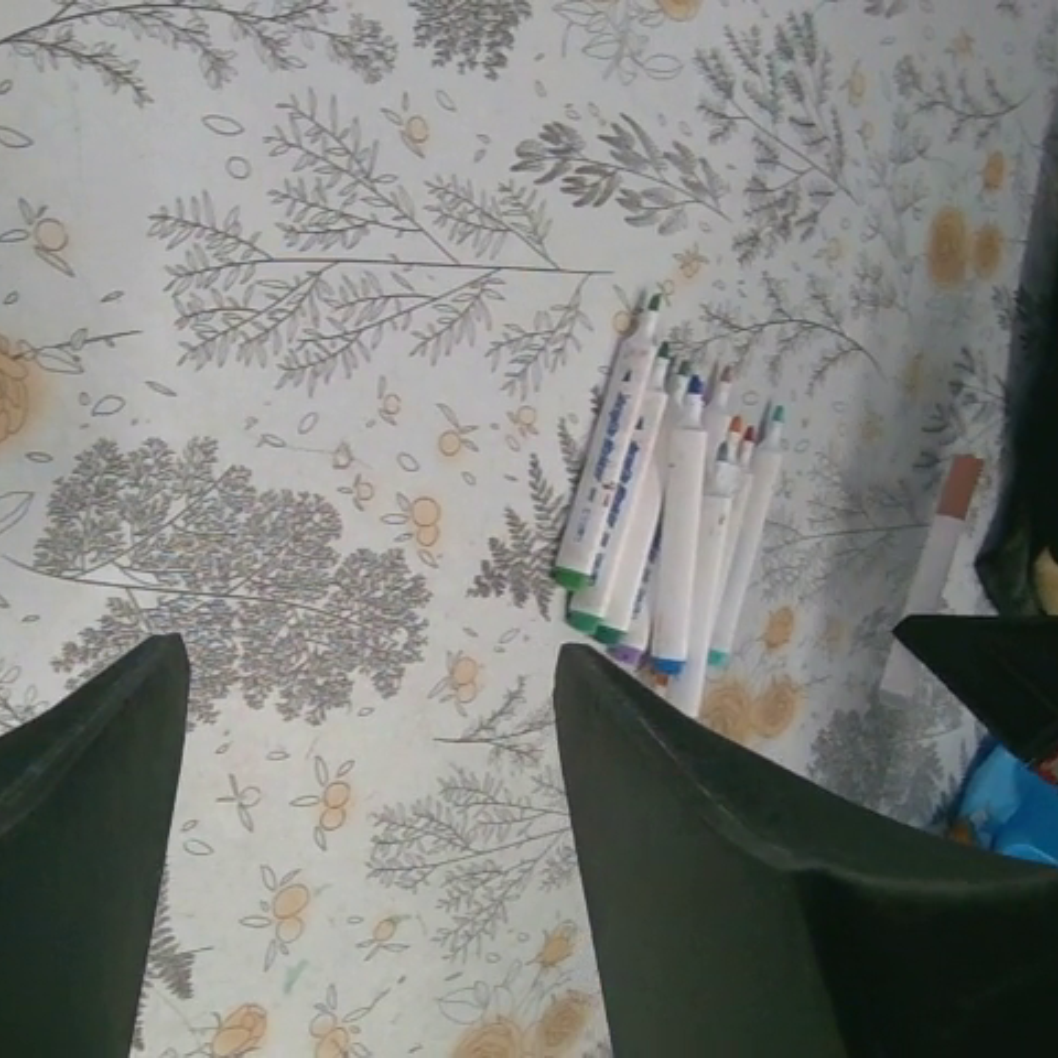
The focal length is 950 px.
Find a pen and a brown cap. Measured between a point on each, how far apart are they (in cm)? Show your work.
Pen: at (629, 375), depth ≈ 34.2 cm
Brown cap: at (966, 468), depth ≈ 50.6 cm
Difference in the image plane ≈ 22.5 cm
Depth difference = 50.6 - 34.2 = 16.4 cm
Straight-line distance = √(difference in the image plane² + depth difference²) = √(22.5² + 16.4²) = 27.8 cm
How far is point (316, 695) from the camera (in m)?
0.297
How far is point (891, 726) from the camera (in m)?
0.503
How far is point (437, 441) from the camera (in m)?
0.308
